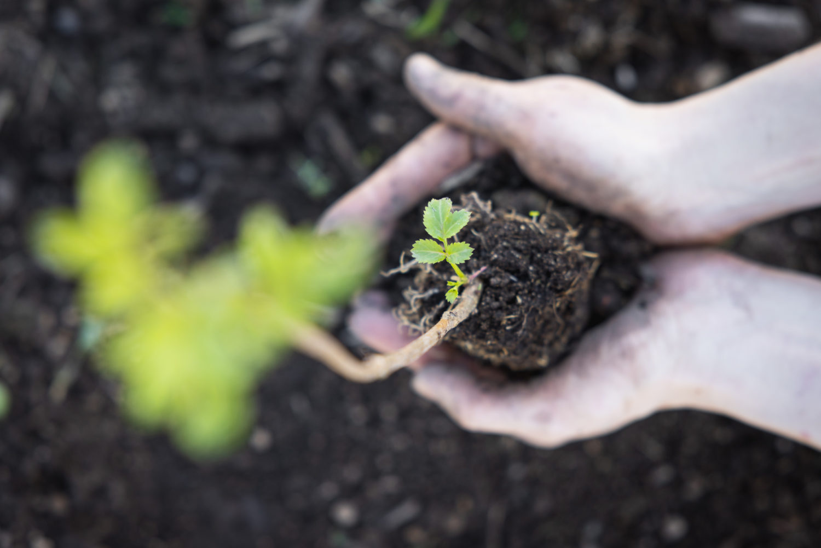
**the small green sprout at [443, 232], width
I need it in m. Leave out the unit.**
0.019

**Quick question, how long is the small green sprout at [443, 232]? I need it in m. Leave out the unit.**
0.034

